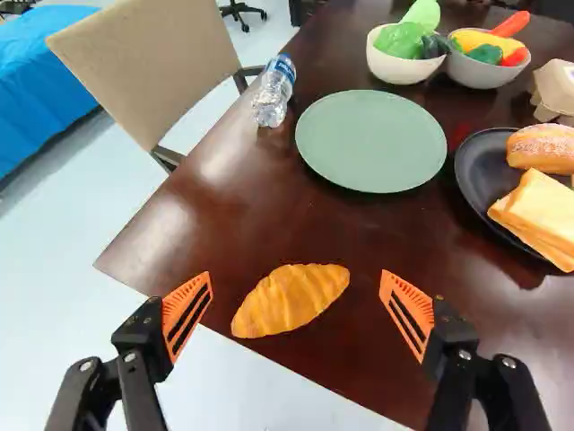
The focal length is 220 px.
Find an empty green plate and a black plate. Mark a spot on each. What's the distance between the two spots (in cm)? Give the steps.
Empty green plate: pixel (370, 142), depth ≈ 38.4 cm
Black plate: pixel (475, 176), depth ≈ 33.8 cm
Difference in the image plane ≈ 16.6 cm
Depth difference = 38.4 - 33.8 = 4.6 cm
Distance = √(difference in the image plane² + depth difference²) = √(16.6² + 4.6²) = 17.2 cm
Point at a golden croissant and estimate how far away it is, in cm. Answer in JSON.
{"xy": [291, 300], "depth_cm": 22.2}
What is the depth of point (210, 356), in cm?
84.5
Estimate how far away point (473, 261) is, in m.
0.282
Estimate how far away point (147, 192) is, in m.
1.222
